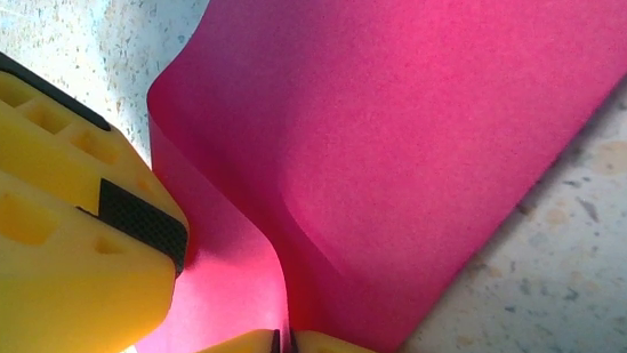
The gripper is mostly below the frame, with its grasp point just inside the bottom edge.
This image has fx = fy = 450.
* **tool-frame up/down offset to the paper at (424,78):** up: 2.2 inches
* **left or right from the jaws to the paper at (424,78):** right
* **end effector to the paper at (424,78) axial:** 0.3 inches
